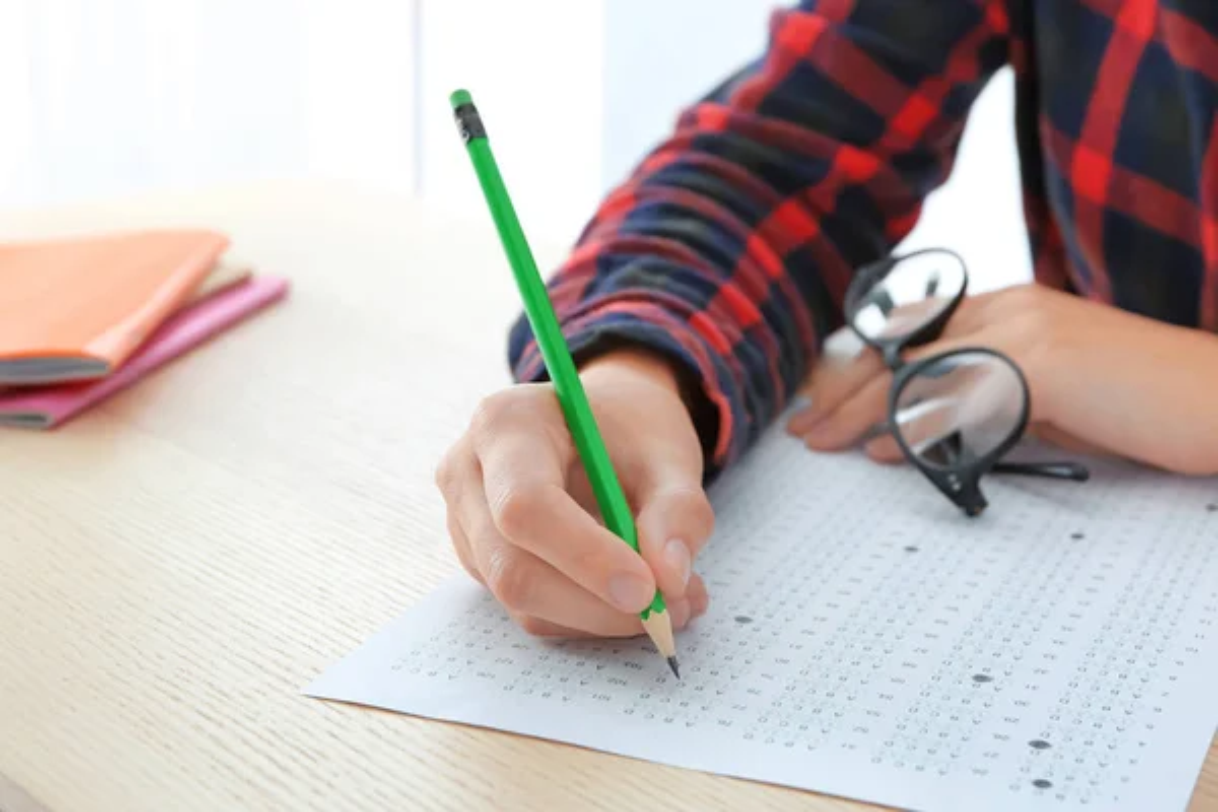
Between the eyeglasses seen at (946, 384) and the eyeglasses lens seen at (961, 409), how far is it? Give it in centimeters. 1.0
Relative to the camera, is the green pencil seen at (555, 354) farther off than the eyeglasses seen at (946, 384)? No.
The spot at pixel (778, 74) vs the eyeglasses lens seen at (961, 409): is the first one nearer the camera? No.
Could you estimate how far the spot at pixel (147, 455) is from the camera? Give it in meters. 0.774
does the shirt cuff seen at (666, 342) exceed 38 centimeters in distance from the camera Yes.
